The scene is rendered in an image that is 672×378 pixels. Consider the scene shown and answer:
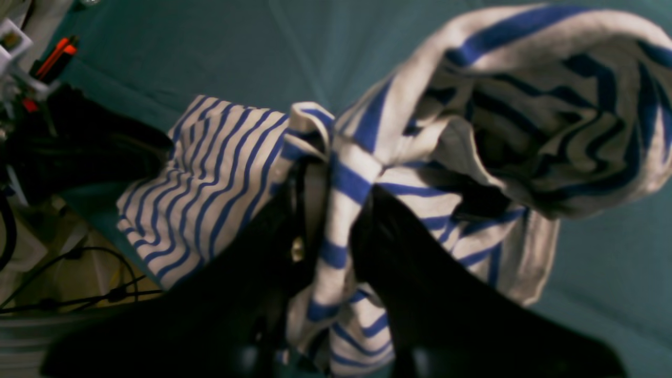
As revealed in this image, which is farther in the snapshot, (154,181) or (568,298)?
(154,181)

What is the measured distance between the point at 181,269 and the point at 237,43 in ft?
0.776

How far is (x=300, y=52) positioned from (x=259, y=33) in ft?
0.199

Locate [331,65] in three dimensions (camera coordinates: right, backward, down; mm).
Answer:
(-5, -264, -114)

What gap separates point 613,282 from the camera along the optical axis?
0.168 meters

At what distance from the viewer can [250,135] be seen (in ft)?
0.850

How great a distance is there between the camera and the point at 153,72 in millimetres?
343

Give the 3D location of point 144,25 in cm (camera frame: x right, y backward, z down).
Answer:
(-24.8, -36.8, -21.1)

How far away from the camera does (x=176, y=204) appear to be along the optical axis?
0.860 feet

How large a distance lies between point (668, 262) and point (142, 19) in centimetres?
56.0

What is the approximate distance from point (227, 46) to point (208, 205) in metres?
0.180

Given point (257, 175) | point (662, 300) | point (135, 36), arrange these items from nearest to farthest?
point (662, 300) → point (257, 175) → point (135, 36)

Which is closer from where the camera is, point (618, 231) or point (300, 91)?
point (618, 231)

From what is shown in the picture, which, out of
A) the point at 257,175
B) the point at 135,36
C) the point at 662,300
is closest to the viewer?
the point at 662,300

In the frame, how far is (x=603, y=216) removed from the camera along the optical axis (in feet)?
0.579

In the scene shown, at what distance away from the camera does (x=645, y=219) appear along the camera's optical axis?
0.169 meters

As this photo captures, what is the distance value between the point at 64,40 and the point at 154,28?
0.177 meters

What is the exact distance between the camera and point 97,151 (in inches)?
9.59

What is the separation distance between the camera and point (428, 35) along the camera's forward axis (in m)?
0.240

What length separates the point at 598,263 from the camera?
17.2cm

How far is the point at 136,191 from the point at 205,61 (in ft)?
0.516

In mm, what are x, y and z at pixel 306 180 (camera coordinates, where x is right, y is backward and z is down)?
(-9, -93, -3)

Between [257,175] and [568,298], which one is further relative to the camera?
[257,175]
